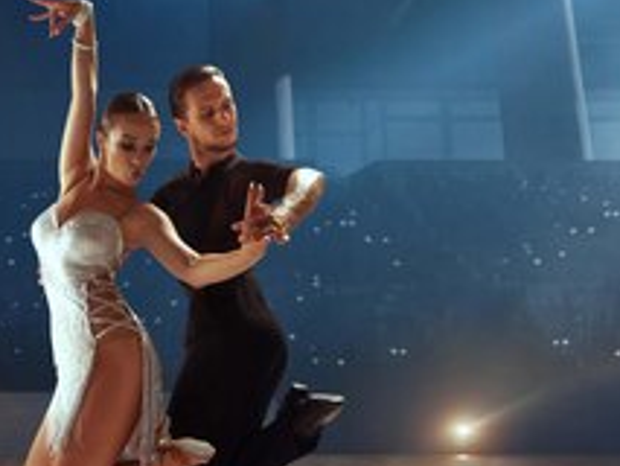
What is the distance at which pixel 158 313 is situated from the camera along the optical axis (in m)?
8.58

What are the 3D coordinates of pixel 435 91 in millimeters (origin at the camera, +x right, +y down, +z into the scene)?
(3344, -4070, 24625)

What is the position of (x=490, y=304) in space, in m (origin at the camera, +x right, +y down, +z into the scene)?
(1.79, 0.74, 9.20)

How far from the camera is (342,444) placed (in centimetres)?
860

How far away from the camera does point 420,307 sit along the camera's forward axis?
9.06m

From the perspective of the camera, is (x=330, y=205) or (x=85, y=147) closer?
(x=85, y=147)

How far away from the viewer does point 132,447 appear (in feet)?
6.81

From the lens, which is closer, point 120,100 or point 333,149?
point 120,100

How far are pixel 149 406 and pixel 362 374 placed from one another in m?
6.80

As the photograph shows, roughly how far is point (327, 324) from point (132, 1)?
12.3m

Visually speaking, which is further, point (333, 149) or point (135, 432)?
point (333, 149)

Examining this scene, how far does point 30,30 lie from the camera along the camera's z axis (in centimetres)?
1846

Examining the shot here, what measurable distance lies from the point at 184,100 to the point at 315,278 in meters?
6.76

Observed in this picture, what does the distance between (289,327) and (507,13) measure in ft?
17.4

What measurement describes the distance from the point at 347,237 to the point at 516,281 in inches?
70.7

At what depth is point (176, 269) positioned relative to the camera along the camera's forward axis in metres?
2.11

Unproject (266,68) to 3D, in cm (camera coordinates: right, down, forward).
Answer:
(-62, -212, 1055)

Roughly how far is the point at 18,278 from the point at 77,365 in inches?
265

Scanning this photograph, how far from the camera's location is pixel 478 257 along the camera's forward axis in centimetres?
937

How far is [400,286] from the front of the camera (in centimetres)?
913

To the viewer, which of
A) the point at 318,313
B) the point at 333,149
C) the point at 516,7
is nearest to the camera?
the point at 318,313

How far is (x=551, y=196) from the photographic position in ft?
31.8

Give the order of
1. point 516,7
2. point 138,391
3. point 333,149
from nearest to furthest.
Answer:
1. point 138,391
2. point 516,7
3. point 333,149
